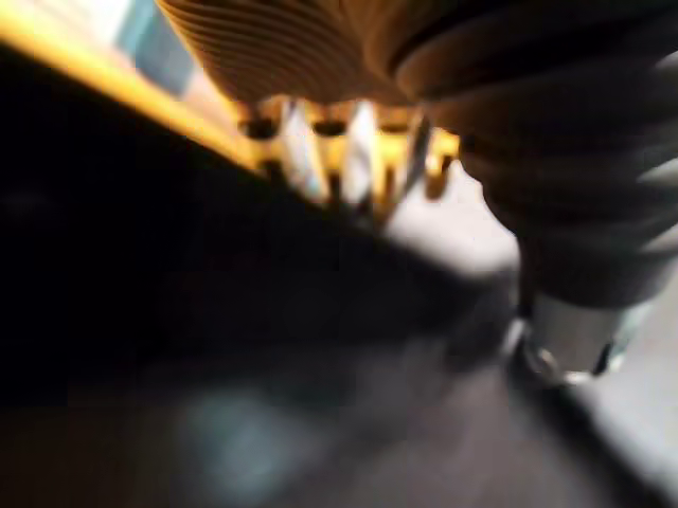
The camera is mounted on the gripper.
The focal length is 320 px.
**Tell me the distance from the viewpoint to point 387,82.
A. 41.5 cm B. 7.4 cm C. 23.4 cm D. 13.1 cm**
B. 7.4 cm

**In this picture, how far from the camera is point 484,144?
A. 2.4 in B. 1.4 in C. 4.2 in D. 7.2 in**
A. 2.4 in

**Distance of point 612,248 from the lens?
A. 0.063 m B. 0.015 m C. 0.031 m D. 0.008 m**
A. 0.063 m

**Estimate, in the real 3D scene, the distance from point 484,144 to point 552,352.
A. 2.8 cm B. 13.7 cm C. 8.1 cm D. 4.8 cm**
C. 8.1 cm

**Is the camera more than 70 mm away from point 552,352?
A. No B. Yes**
B. Yes

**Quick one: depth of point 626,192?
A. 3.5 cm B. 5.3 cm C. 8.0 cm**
B. 5.3 cm

